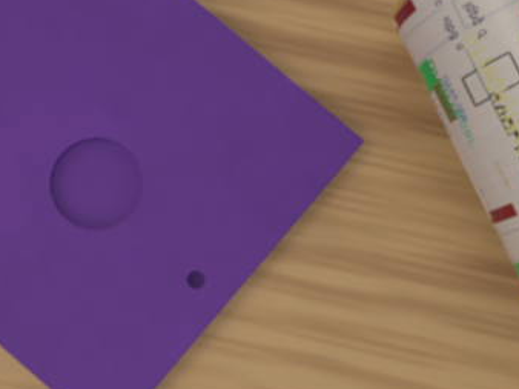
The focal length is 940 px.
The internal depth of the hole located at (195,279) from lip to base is 0.4 centimeters.
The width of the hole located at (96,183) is 3.2 centimeters.
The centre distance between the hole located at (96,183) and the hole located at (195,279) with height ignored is 4.8 centimeters.
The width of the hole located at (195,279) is 0.6 centimeters.
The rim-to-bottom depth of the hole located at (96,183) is 0.4 centimeters.
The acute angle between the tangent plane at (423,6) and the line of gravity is 26 deg.
